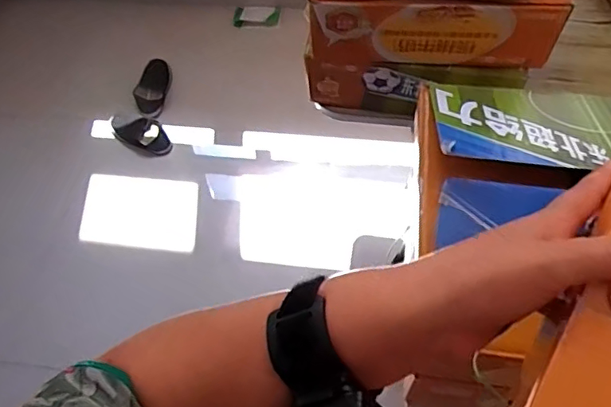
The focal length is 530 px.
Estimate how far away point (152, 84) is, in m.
1.815
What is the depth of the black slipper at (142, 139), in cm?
177.0
